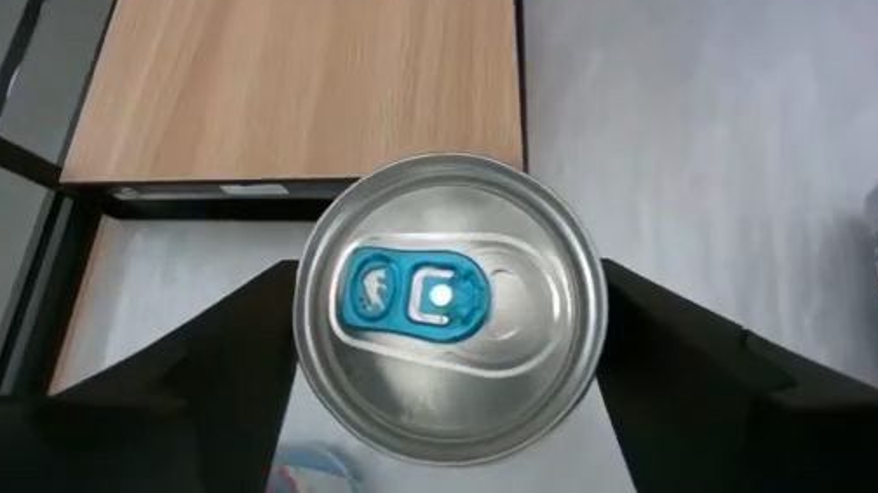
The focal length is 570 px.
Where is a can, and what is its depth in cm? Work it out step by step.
Pixel: (448, 312)
Edge pixels: (295, 309), (605, 309)
Size in the image = 605 − 295 = 310 px
True size ≈ 4.9 cm
Depth = focal length × true size / size in the image = 570 × 4.9 / 310 = 9.0 cm
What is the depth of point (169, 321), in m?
0.252
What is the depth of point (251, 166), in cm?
21.6
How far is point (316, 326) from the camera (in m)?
0.093
